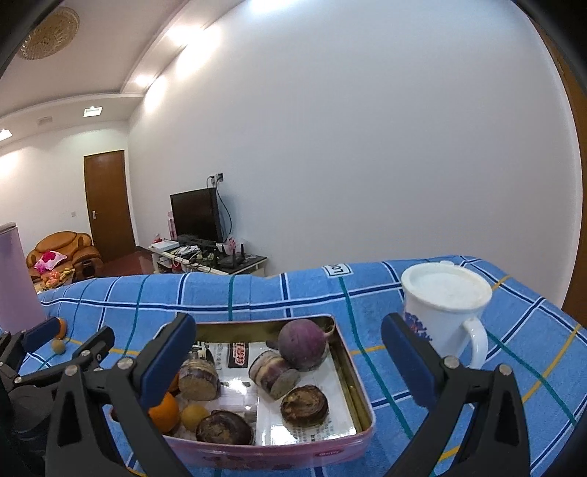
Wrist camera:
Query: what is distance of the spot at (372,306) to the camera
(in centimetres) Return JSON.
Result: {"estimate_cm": 26.9}
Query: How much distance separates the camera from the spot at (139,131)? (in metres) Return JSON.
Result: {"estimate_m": 2.756}
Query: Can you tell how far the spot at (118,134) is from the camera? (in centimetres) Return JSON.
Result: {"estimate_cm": 309.3}
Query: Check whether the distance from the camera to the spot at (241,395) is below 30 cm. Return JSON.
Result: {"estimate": true}
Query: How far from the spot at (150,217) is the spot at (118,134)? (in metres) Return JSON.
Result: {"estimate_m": 2.188}
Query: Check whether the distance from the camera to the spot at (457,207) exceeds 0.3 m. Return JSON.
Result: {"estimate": true}
